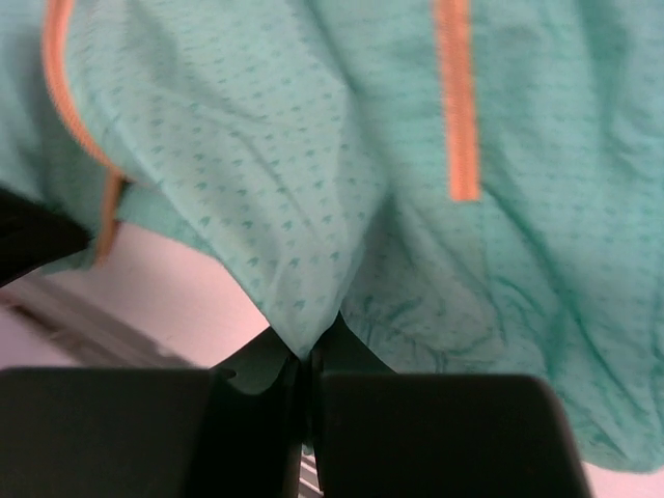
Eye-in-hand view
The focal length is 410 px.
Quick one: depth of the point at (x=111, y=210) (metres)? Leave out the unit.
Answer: 0.23
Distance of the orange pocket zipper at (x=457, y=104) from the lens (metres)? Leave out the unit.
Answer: 0.15
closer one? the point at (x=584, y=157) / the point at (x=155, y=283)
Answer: point at (x=584, y=157)
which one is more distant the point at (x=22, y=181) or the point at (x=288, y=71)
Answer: point at (x=22, y=181)
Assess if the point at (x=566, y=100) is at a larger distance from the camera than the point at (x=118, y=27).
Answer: no
